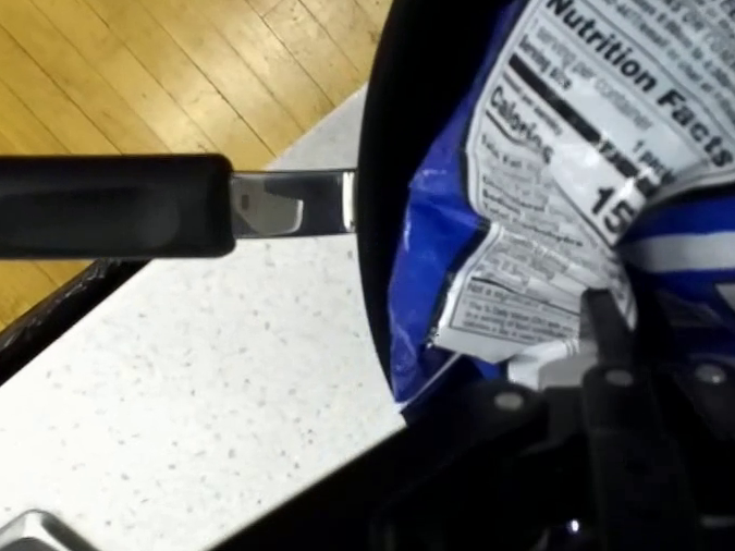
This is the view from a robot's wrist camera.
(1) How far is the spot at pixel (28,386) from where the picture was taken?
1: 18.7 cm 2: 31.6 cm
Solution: 2
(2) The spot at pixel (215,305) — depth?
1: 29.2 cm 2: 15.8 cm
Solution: 1
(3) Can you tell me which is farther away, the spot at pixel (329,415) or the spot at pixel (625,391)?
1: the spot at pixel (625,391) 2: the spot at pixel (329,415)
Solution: 2
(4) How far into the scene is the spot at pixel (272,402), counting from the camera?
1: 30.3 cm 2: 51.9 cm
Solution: 1
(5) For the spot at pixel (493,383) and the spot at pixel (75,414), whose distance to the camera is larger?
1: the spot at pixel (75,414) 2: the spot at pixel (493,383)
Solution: 1
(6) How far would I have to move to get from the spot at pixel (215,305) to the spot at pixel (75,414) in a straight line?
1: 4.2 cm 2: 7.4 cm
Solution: 2
